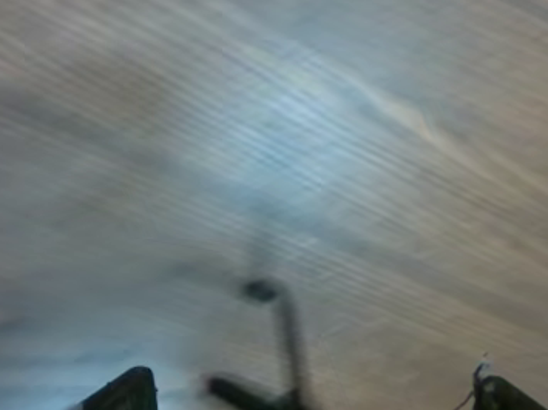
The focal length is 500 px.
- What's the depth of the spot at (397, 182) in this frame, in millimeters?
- It's 257 mm away.
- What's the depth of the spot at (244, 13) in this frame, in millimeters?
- It's 234 mm away.
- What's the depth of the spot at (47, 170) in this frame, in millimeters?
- It's 226 mm away.
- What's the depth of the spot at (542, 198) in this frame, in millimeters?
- It's 275 mm away.
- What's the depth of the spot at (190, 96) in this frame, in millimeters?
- It's 234 mm away.
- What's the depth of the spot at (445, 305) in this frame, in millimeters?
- It's 271 mm away.
